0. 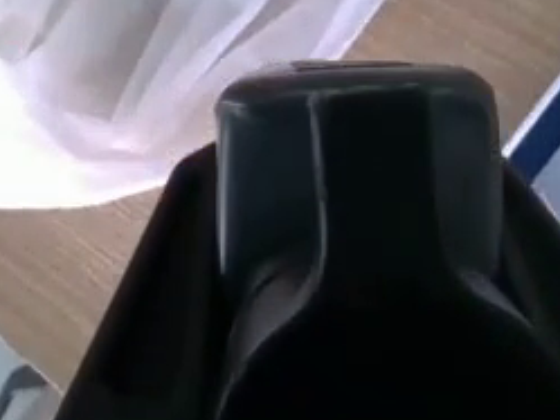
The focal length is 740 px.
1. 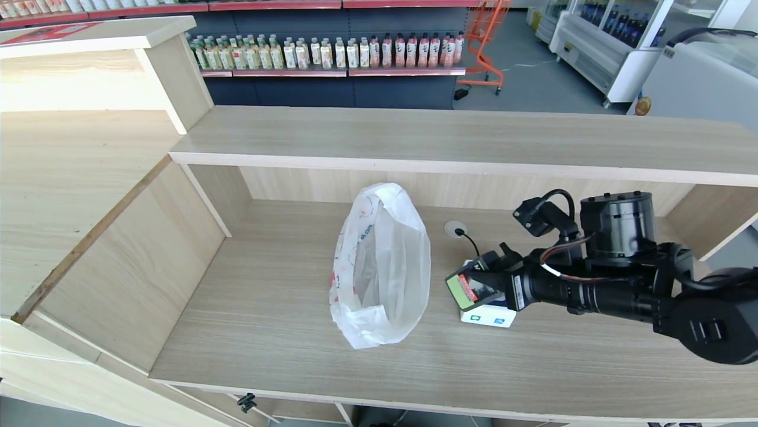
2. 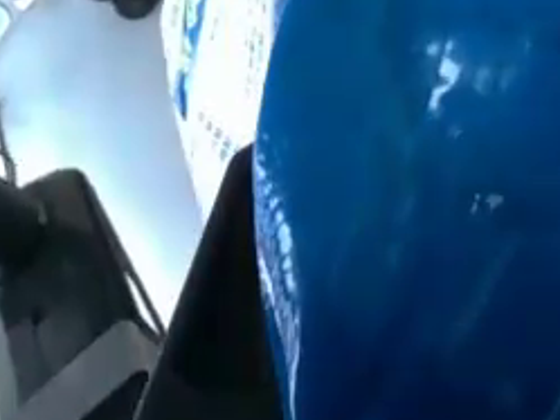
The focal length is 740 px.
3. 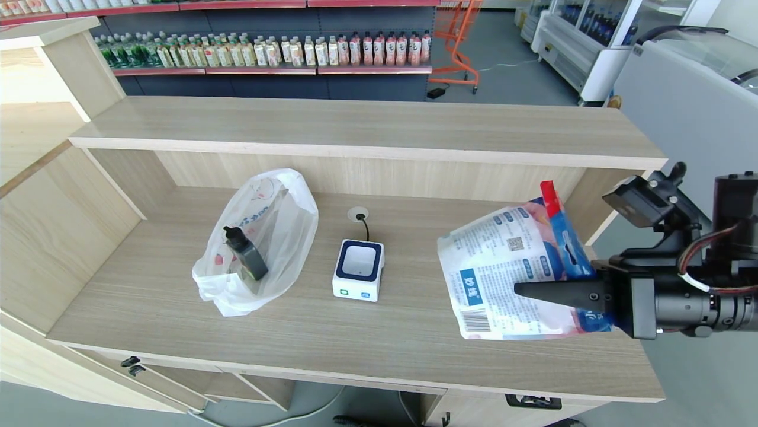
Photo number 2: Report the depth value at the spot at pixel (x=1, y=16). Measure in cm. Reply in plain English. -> About 341.6 cm from the camera.
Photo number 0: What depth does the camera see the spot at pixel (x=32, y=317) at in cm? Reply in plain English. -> Roughly 32.8 cm.
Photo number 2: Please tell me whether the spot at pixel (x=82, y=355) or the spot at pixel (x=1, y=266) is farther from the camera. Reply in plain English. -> The spot at pixel (x=1, y=266) lies farther out.
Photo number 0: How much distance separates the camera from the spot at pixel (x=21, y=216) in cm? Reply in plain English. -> Close to 33.8 cm.
